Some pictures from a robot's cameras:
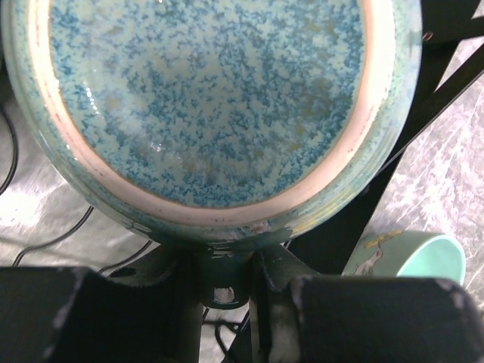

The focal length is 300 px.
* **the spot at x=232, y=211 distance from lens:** 0.076 meters.
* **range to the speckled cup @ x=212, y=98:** 0.071 meters.
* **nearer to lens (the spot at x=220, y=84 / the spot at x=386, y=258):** The spot at x=220, y=84.
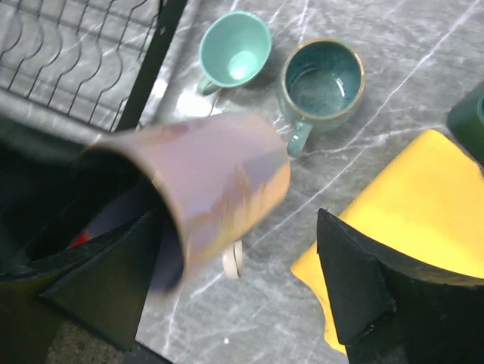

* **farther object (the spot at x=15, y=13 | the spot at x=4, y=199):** The spot at x=15, y=13.
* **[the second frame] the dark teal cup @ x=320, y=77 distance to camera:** 0.400 meters.
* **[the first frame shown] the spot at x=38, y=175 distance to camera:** 0.151 meters.
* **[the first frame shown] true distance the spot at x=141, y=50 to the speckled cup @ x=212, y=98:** 0.020 meters.
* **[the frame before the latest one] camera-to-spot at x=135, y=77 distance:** 0.070 meters.
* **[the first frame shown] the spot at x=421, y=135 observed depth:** 0.266 meters.
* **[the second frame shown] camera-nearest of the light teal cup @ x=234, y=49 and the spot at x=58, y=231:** The spot at x=58, y=231.
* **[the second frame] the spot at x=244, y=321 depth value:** 0.430 meters.
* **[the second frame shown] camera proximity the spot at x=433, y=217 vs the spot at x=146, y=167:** The spot at x=146, y=167.
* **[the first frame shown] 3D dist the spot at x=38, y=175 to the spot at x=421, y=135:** 0.294 meters.
